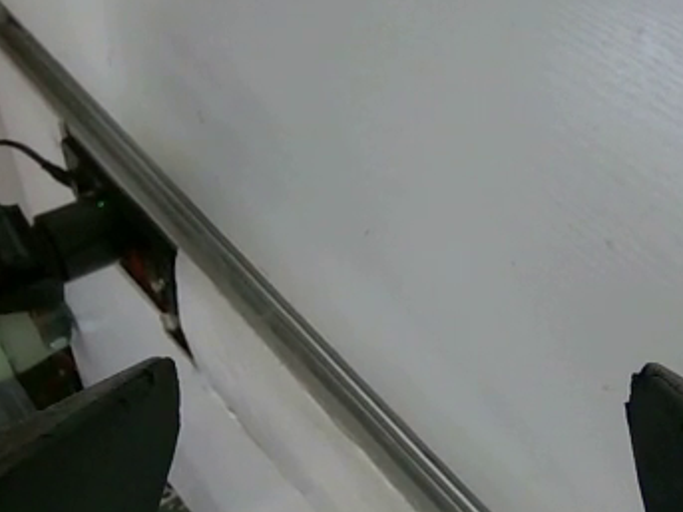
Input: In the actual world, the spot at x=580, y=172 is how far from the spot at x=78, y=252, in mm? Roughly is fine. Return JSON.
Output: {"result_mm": 498}
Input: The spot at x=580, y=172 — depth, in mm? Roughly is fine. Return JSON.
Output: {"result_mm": 260}
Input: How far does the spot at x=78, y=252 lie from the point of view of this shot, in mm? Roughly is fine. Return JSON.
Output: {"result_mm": 661}
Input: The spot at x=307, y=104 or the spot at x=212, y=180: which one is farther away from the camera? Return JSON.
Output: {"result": "spot at x=212, y=180"}
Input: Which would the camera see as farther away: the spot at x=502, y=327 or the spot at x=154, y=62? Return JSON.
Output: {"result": "spot at x=154, y=62"}
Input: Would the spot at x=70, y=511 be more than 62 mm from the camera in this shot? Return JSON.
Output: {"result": true}
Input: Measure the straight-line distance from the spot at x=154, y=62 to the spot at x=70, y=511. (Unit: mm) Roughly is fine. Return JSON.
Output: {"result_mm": 449}
